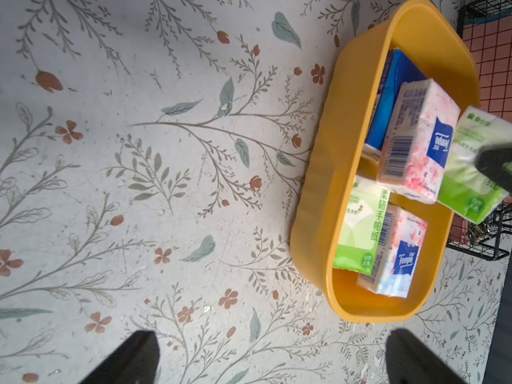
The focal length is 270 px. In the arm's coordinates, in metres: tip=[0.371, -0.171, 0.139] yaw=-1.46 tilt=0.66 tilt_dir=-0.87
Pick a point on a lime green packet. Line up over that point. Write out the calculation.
Lime green packet: at (466, 175)
Going straight down, the gripper lands at: (176, 246)
Error right in the picture ~ 0.200 m
Error up in the picture ~ 0.046 m
Picture right, in the arm's axes = (cos(yaw), sin(yaw)) = (cos(-1.46), sin(-1.46)) = (0.111, -0.994)
Picture up, in the arm's axes = (-sin(yaw), cos(yaw)) = (0.994, 0.111)
Move = error right * picture right + error up * picture up = 0.200 * (0.111, -0.994) + 0.046 * (0.994, 0.111) = (0.068, -0.194) m
Goal = tip + move = (0.371, -0.171) + (0.068, -0.194) = (0.439, -0.365) m
Length of the move = sqrt(0.068**2 + (-0.194)**2) = 0.206 m
Lined up before moving (within 0.02 m)? 0.206 >= 0.02, so no
